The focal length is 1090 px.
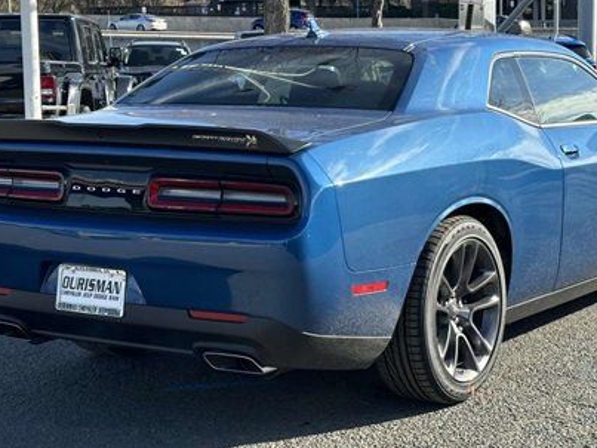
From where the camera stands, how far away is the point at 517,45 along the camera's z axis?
5.60 meters

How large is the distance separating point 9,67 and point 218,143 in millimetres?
8322

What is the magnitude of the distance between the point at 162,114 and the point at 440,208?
136cm

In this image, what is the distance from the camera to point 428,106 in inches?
191

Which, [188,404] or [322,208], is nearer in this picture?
[322,208]

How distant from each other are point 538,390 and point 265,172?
1803 millimetres

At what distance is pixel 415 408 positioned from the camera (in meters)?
4.73

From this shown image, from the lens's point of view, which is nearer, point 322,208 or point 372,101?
point 322,208

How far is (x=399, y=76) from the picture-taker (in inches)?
198

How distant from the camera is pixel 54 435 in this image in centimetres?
457

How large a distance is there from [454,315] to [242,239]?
3.91 feet

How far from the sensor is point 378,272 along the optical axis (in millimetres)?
4195

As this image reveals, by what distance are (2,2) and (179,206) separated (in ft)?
236

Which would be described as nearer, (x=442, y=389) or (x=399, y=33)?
(x=442, y=389)

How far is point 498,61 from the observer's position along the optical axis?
5.39 m

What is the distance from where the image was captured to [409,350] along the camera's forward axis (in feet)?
14.7

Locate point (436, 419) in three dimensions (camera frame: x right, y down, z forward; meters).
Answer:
(0.58, 0.83, 4.61)

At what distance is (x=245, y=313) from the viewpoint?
4020 millimetres

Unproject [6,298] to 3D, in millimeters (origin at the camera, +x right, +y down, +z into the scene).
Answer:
(-1199, 306, 4560)

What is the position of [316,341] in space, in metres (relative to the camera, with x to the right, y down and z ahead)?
(0.07, 0.44, 4.10)

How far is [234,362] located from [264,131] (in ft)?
2.95
